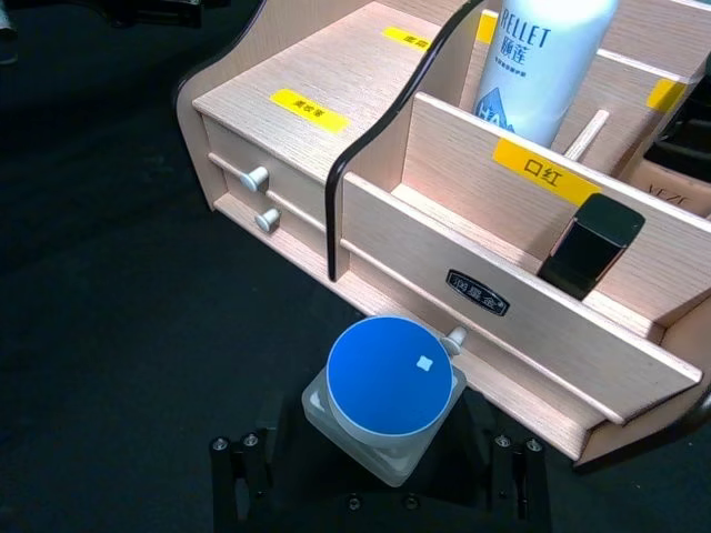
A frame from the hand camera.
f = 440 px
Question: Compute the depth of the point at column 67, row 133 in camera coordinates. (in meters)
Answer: 0.356 meters

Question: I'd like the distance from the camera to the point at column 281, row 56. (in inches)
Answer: 10.9 inches

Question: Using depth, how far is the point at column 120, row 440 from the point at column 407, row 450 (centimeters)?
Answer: 14.4 centimeters

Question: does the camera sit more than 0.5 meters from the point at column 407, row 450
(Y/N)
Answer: N

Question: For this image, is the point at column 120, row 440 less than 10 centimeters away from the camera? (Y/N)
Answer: N

